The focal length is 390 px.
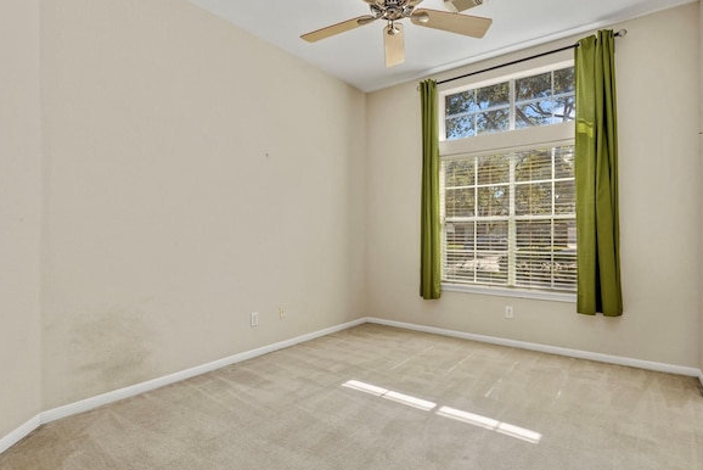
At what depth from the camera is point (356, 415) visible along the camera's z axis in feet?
8.40

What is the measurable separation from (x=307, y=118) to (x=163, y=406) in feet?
10.3

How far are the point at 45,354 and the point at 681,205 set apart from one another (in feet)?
15.9

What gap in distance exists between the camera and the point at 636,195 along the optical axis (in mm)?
3438

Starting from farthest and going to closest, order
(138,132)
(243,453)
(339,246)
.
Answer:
(339,246), (138,132), (243,453)

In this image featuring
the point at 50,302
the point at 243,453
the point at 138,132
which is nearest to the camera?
the point at 243,453

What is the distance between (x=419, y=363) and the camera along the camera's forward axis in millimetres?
3589

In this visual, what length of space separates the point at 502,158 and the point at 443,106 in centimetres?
102

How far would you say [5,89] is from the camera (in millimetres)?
2263

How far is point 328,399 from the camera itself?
2.80 m

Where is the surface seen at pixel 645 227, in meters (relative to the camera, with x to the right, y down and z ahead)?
(2.57, -0.07, 3.39)

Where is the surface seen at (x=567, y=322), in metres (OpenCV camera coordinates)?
(2.10, 0.85, 3.78)

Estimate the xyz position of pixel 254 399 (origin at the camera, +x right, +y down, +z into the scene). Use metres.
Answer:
(-0.69, 1.19, 2.81)

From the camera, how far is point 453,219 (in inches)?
181

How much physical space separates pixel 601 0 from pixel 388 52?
1875mm

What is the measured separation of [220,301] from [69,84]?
1961 millimetres

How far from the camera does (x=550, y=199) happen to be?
3.91 m

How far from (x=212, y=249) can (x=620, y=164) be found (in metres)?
3.73

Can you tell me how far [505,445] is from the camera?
2.17m

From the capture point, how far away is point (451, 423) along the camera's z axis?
2442 millimetres

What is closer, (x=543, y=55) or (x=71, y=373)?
(x=71, y=373)

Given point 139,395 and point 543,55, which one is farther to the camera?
point 543,55
